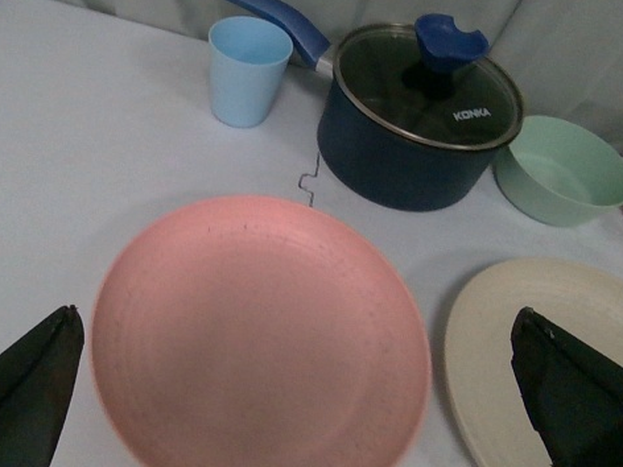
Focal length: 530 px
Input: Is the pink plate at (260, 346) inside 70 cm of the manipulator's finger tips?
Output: yep
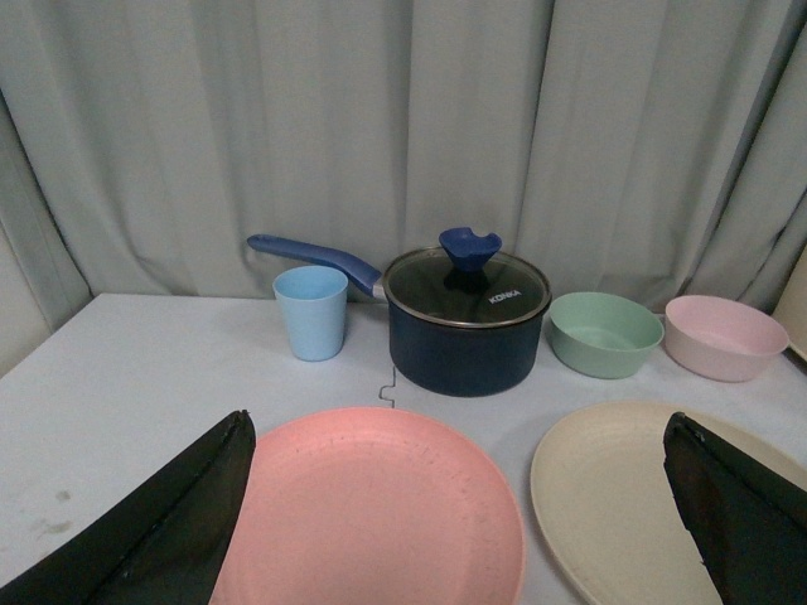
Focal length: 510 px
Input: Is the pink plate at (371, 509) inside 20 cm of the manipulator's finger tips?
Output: nope
